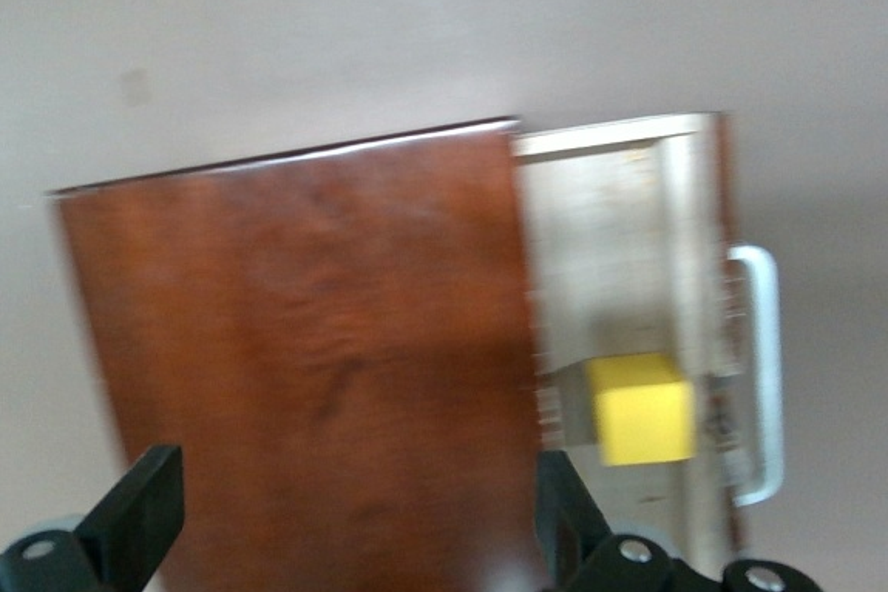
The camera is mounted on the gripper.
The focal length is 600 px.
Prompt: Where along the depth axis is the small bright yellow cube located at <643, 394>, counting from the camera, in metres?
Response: around 0.344 metres

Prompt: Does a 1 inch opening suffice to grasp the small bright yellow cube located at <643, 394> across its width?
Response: no

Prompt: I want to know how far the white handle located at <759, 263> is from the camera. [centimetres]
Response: around 36.6 centimetres

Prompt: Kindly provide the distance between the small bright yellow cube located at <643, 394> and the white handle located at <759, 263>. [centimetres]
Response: around 11.2 centimetres

